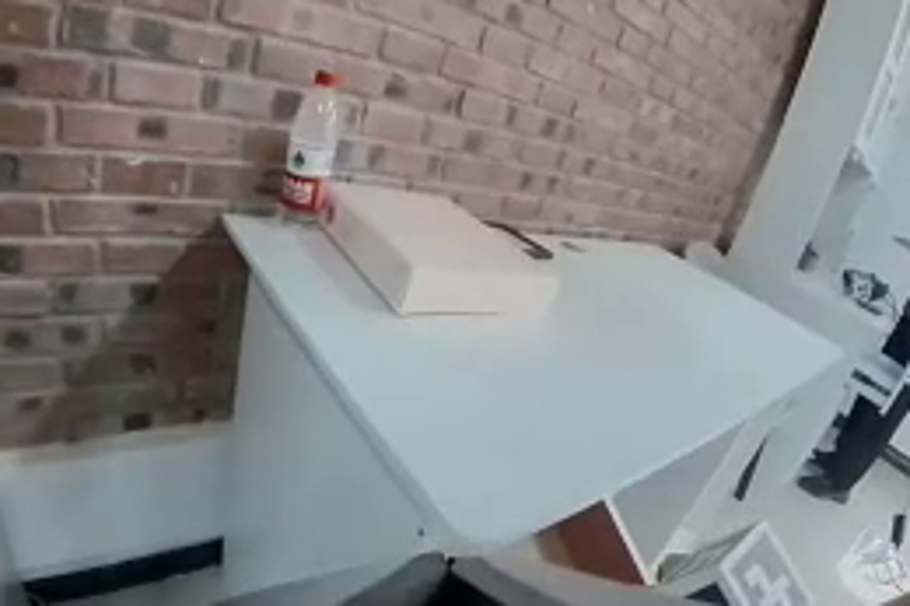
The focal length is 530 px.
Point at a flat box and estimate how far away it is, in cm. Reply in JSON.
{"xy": [432, 253], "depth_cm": 64.5}
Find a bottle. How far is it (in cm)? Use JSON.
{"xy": [320, 141], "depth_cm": 70.6}
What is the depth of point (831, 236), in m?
2.093
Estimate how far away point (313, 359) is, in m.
0.512
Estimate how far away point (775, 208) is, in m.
1.709
